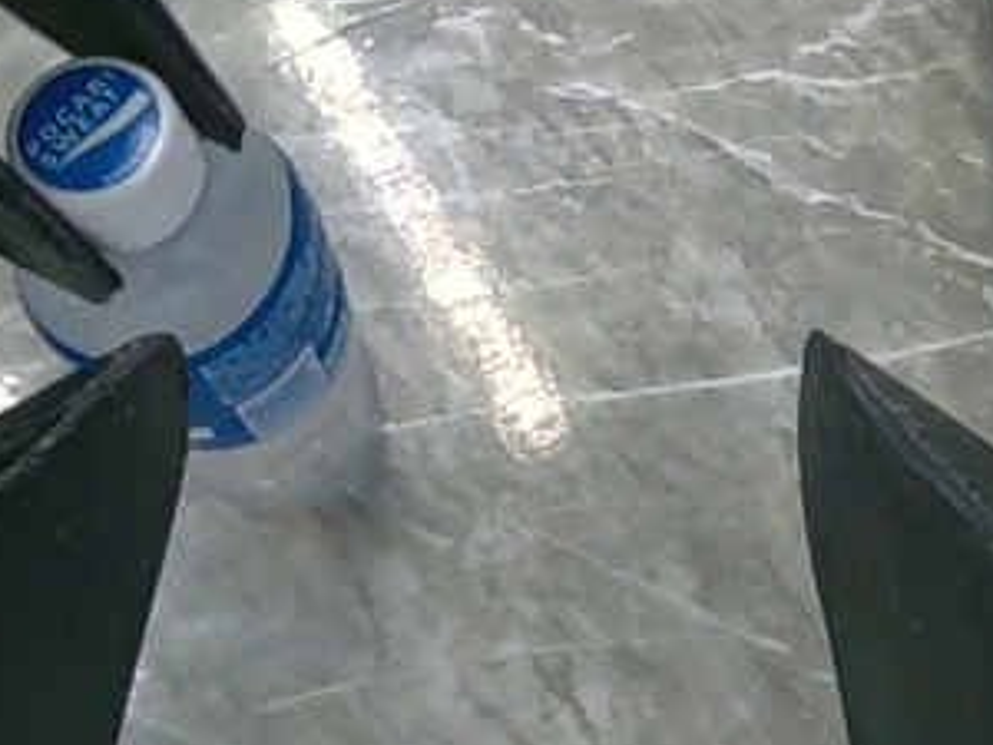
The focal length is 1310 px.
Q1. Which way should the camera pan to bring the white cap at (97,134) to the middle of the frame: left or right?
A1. left

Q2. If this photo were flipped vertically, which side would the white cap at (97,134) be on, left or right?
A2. left

